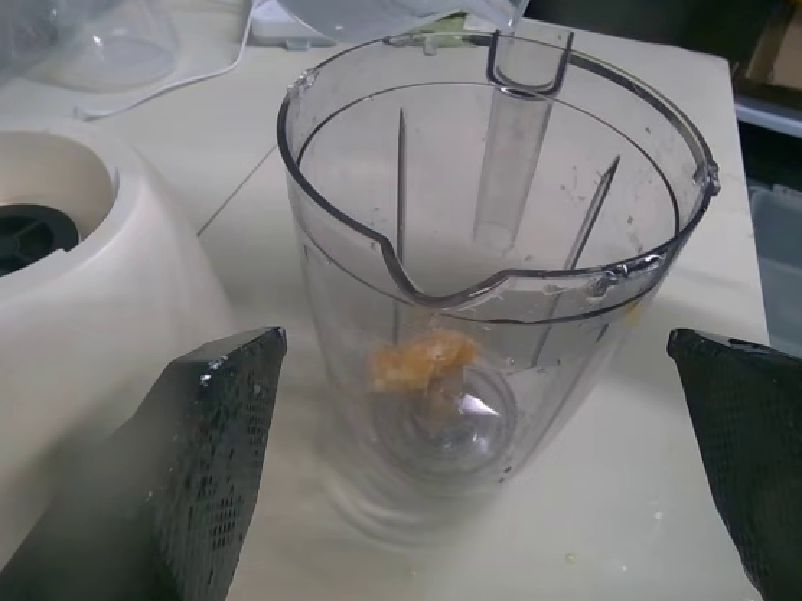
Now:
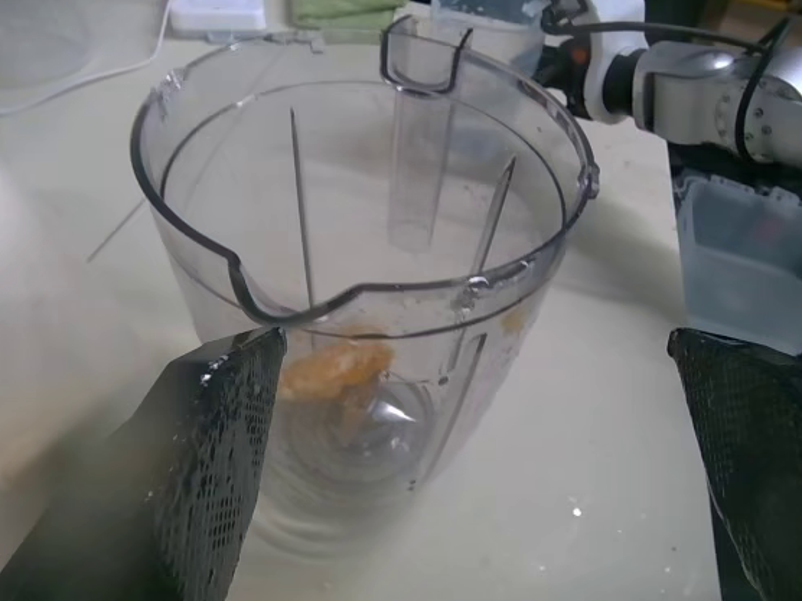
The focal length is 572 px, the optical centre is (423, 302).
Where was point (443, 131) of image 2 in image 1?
[544, 132]
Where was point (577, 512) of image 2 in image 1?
[659, 515]
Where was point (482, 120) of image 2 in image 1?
[585, 121]
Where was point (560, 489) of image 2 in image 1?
[639, 491]
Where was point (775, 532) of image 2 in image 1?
on the gripper
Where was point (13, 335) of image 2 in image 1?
[142, 315]
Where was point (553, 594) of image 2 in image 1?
[634, 595]
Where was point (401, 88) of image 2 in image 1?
[505, 89]
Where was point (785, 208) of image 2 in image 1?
out of view
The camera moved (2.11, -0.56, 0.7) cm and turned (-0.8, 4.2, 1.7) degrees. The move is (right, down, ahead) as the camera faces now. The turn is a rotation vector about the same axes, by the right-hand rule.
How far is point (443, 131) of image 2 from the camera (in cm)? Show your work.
Match in image 1: (544, 132)
Lens distortion: small
Corrected for the turn = (544, 132) rotated by (0.8, -4.2, -1.7) degrees = (496, 123)
Parallax in x = 496 - 443 = 53 px
Pixels from centre = 496 - 423 = 73 px
Depth = (focal length * move right - pixels from centre * move ahead) / parallax = (572 * 2.11 - 73 * 0.7) / 53 = (1206.92 - 51.1) / 53 = 1155.82 / 53 = 21.8 cm
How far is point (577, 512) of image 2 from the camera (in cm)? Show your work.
Match in image 1: (659, 515)
Lens distortion: small
Corrected for the turn = (659, 515) rotated by (0.8, -4.2, -1.7) degrees = (616, 494)
Parallax in x = 616 - 577 = 39 px
Pixels from centre = 616 - 423 = 193 px
Depth = (focal length * move right - pixels from centre * move ahead) / parallax = (572 * 2.11 - 193 * 0.7) / 39 = (1206.92 - 135.1) / 39 = 1071.82 / 39 = 27.5 cm
